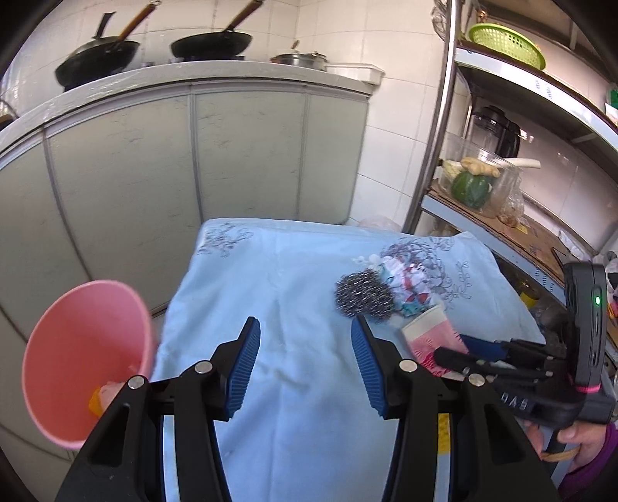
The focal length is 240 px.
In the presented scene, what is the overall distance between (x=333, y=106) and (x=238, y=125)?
40.4 cm

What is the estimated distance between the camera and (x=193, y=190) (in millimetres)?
594

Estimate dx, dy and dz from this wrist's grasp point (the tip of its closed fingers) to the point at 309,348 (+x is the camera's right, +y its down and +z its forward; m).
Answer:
(0.002, 0.047, 0.087)

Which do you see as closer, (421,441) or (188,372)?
(421,441)

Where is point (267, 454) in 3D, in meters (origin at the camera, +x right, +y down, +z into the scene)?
(-0.030, 0.145, 0.135)

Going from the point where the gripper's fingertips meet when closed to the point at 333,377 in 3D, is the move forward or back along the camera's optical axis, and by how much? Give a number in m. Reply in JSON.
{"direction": "forward", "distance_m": 0.065}

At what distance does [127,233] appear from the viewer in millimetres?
506

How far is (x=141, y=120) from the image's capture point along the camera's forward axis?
38.1cm

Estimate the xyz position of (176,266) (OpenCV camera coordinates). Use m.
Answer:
(-0.418, 0.014, 0.679)

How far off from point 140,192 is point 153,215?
80 mm

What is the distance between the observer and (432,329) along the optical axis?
7.81 inches

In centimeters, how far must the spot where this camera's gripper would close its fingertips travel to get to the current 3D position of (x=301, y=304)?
12.9

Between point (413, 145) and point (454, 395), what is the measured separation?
3.315 feet

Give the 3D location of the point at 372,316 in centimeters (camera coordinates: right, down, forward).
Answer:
(7.0, 5.8, 24.7)

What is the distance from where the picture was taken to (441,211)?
0.500 metres

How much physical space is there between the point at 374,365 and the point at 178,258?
0.732 m

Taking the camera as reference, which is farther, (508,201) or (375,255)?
(508,201)

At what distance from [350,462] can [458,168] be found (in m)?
0.591

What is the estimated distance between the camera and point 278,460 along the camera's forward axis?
0.132 metres

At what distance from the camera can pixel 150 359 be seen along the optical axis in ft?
0.552

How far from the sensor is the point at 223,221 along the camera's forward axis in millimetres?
351

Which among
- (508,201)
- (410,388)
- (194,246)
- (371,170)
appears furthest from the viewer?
(371,170)

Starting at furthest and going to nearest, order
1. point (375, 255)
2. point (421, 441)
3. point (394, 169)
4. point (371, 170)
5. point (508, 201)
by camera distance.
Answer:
point (371, 170), point (394, 169), point (508, 201), point (375, 255), point (421, 441)

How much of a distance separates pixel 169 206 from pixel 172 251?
14.5 cm

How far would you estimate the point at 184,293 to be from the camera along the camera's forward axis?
9.43 inches

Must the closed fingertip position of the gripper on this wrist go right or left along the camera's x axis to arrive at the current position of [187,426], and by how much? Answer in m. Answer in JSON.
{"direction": "left", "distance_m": 0.033}

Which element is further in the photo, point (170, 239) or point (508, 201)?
point (170, 239)
